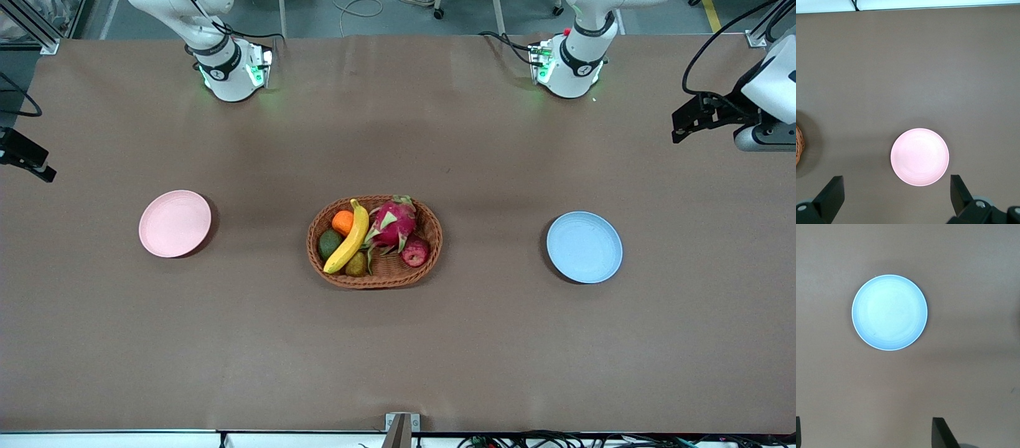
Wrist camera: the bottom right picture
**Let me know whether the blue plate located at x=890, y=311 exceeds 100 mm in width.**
Yes.

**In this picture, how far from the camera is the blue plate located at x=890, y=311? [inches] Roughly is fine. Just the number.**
24

